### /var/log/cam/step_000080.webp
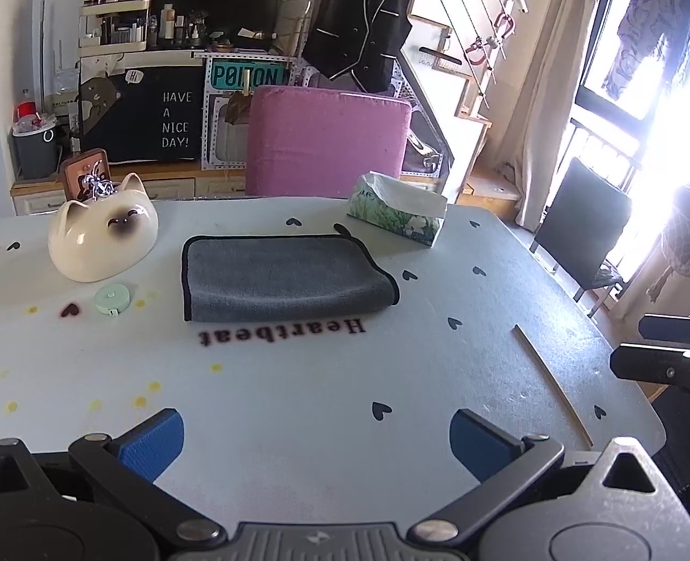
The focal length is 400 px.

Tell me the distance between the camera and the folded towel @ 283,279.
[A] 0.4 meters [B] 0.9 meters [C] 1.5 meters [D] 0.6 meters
D
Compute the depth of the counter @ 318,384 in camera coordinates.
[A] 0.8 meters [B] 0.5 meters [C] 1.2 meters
B
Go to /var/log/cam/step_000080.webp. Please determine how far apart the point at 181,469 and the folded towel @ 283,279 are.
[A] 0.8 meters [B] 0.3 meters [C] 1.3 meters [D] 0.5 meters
B
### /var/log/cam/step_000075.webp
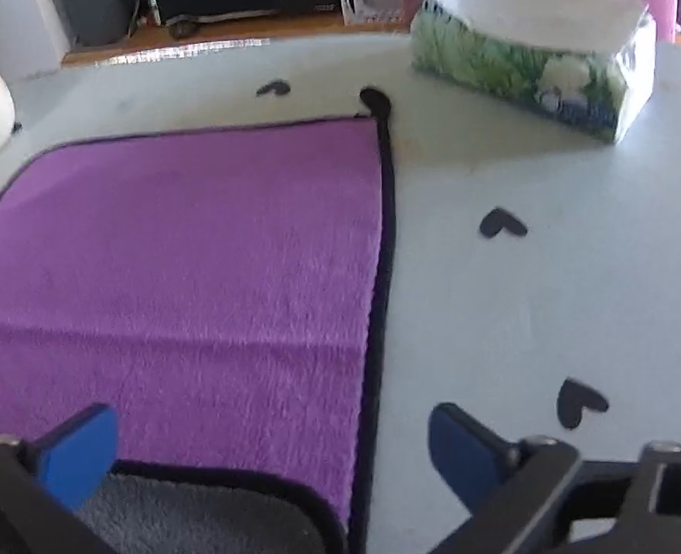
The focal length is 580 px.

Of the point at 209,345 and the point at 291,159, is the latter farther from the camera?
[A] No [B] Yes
B
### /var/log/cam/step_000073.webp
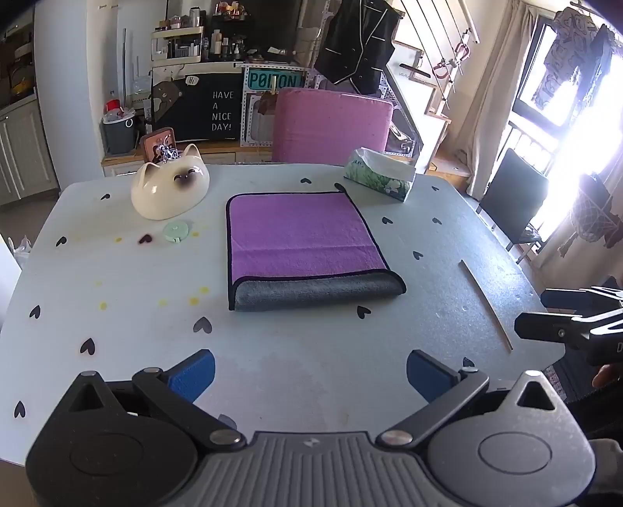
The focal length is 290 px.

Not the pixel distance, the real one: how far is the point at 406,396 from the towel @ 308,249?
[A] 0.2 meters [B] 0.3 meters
B
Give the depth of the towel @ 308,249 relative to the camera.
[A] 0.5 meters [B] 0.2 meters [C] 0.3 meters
A
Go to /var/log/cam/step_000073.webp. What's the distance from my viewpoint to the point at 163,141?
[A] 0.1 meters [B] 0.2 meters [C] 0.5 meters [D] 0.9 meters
C
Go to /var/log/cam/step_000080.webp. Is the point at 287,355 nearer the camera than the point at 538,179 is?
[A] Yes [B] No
A
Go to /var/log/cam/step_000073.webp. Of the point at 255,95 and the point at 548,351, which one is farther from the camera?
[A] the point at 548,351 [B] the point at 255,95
B
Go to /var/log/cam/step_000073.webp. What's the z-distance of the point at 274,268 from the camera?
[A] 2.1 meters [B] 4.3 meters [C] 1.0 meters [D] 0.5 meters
D
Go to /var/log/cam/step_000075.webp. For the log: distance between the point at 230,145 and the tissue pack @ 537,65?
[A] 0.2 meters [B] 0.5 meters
A
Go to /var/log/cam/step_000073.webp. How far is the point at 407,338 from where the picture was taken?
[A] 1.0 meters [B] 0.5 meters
B
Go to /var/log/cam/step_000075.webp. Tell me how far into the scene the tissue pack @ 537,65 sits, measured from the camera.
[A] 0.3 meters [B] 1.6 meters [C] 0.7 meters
A
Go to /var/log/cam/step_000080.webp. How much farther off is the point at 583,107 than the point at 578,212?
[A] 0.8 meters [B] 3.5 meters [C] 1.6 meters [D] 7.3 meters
A
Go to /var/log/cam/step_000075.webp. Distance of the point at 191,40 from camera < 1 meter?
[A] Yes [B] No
B
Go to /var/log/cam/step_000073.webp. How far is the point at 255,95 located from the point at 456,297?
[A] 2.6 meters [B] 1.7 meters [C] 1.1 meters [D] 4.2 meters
B
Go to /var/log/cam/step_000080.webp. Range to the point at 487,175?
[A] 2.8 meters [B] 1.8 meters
A
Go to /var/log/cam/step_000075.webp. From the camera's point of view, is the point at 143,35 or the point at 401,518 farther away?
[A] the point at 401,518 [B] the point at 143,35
B
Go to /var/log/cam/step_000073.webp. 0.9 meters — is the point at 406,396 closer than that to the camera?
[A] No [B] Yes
B
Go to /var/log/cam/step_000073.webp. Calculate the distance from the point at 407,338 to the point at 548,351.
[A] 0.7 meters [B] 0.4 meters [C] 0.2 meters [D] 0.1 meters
B
